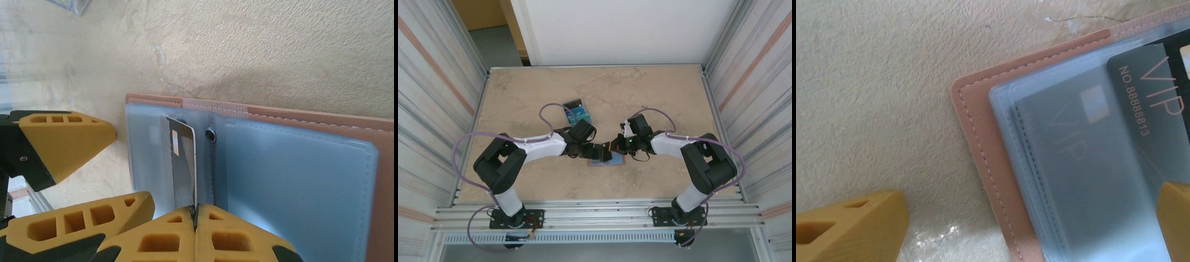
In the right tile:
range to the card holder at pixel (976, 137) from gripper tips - 2.5 centimeters.
